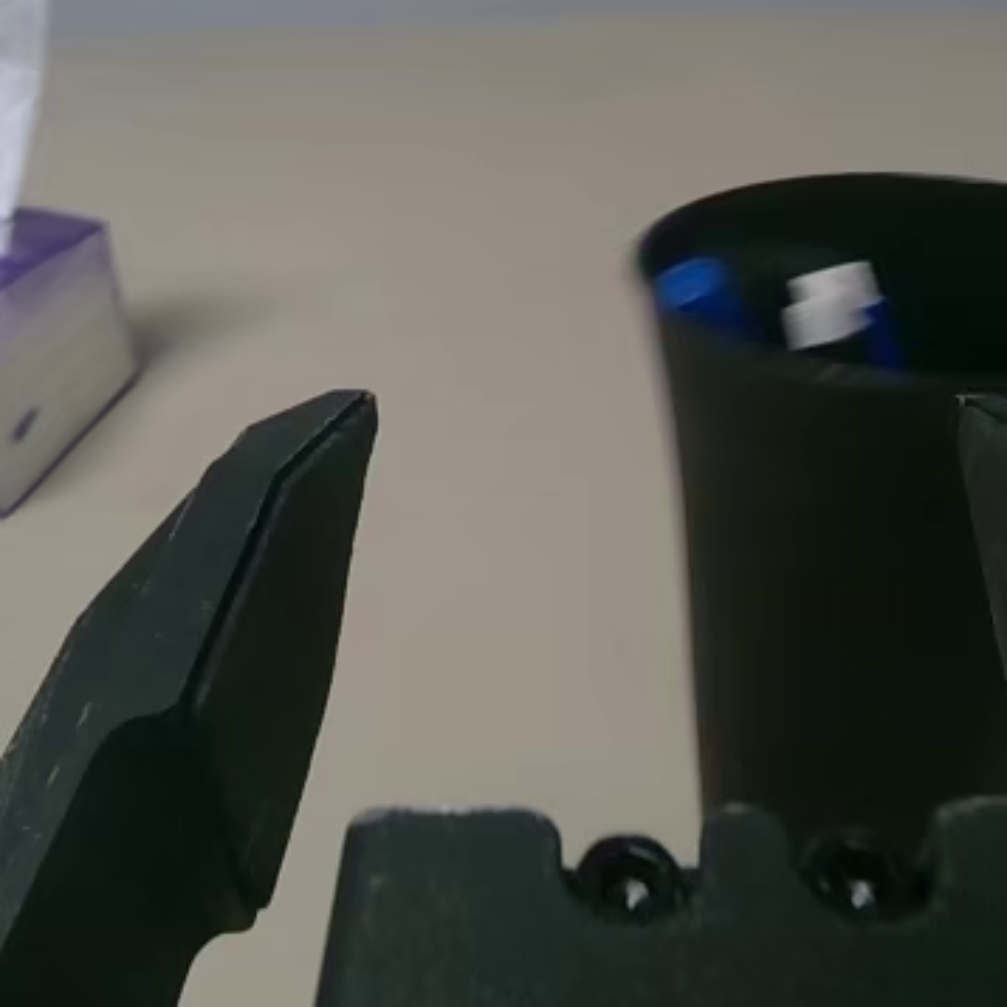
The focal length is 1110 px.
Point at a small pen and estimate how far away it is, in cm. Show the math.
Position in the image: (830, 308)
Edge pixels: (782, 315), (889, 315)
Size in the image = 889 - 782 = 107 px
Real size: about 1.9 cm
Depth = focal length * real size / size in the image = 1110 * 1.9 / 107 = 19.7 cm
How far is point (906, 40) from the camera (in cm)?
86.4
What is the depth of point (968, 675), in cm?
15.4
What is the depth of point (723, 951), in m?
0.059
